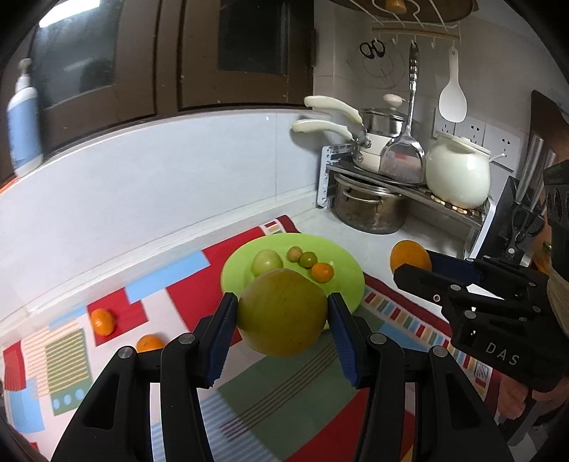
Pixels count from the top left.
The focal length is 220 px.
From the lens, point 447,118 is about 0.313 meters away.
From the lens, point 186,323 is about 0.268 meters away.
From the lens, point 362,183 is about 0.417 meters away.
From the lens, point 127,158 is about 0.240 meters away.
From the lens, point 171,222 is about 0.339 meters away.
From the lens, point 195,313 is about 0.283 meters away.
